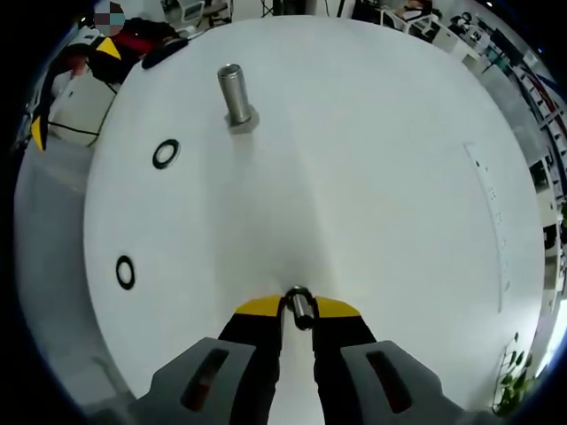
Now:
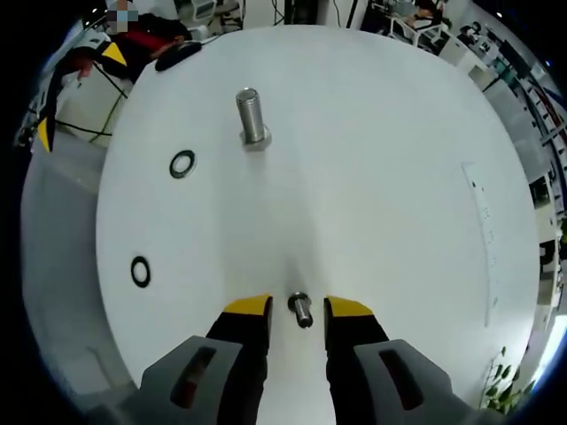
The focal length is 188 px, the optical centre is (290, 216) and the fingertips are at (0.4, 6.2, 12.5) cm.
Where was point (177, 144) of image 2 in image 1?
[162, 135]
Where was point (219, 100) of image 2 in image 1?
[204, 91]
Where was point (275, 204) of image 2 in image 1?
[266, 188]
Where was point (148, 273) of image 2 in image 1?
[132, 274]
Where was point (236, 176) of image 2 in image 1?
[222, 161]
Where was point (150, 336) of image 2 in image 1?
[140, 342]
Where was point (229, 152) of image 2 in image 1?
[214, 137]
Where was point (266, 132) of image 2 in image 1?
[252, 112]
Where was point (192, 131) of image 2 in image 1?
[178, 123]
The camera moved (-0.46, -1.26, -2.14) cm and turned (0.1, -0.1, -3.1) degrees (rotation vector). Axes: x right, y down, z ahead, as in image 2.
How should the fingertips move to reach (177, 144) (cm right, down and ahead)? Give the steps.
In image 1: (162, 135)
Lens distortion: too large to triangulate
Depth by eye ≈ 18.6 cm
Right of the camera ≈ -13.6 cm
Down from the camera ≈ -8.7 cm
From the fingertips = (right, down, depth) − fingertips = (-13.6, -8.7, 18.6) − (0.4, 6.2, 12.5) = (-14.0, -14.9, 6.1) cm
Would the fingertips close on that exact spot? no
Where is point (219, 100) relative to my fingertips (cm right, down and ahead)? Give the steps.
In image 1: (204, 91)
Lens distortion: too large to triangulate
Depth by eye ≈ 20.4 cm
Right of the camera ≈ -9.5 cm
Down from the camera ≈ -15.6 cm
From the fingertips = (right, down, depth) − fingertips = (-9.5, -15.6, 20.4) − (0.4, 6.2, 12.5) = (-9.9, -21.8, 7.9) cm
Would the fingertips close on that exact spot? no
